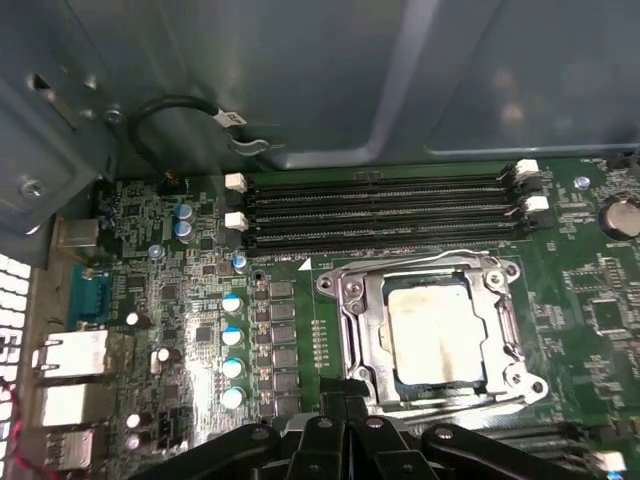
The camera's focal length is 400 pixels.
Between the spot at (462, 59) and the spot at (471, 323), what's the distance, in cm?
11.4
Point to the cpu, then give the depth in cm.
(435, 335), 18.2 centimeters
